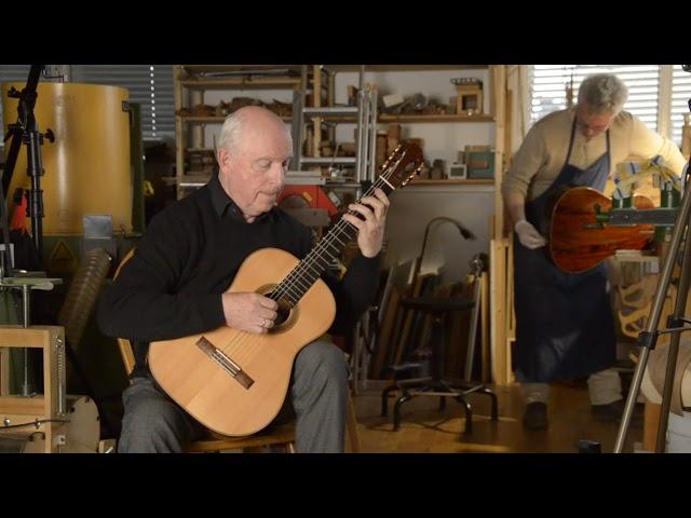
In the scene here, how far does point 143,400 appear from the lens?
6.83 feet

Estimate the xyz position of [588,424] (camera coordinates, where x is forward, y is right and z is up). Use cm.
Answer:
(400, 110, -75)

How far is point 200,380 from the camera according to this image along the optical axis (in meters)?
2.12

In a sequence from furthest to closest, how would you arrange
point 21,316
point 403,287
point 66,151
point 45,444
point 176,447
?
point 403,287
point 66,151
point 21,316
point 45,444
point 176,447

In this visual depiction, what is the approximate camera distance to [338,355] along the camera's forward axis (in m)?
2.15

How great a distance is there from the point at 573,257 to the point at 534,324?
37cm

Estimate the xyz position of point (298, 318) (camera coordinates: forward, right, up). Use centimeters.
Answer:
(220, -12, -15)

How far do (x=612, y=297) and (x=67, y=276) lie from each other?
305 centimetres

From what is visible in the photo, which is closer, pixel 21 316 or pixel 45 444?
pixel 45 444

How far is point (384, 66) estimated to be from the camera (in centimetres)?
554

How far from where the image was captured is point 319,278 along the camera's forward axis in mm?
2238

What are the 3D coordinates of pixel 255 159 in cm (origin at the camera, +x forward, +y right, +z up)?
(230, -23, 26)

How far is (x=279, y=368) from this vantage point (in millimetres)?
2148

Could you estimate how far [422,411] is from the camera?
433 centimetres

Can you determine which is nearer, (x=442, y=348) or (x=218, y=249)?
(x=218, y=249)

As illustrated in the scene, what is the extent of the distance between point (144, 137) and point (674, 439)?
171 inches

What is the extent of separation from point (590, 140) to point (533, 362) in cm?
104

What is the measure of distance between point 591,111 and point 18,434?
264 cm

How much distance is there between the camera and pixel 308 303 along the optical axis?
2219mm

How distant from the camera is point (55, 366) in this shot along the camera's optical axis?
95.3 inches

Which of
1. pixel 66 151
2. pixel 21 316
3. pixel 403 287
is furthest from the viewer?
pixel 403 287

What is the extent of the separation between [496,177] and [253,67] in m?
1.69

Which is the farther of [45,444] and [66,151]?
[66,151]
